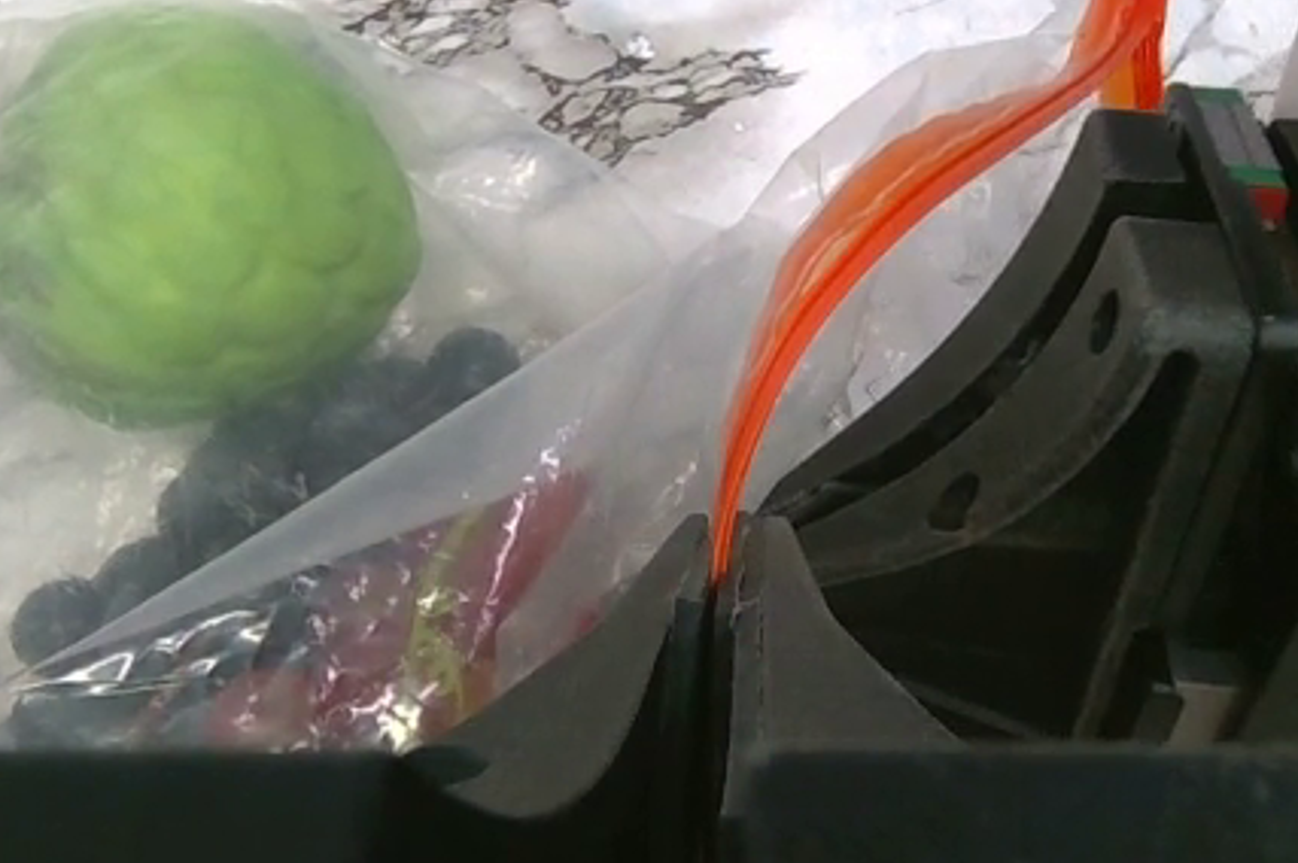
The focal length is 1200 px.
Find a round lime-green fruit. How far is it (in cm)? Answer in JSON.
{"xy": [189, 241], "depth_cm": 19.9}
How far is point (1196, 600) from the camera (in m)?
0.149
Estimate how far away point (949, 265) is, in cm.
28.1
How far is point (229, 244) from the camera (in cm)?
20.1
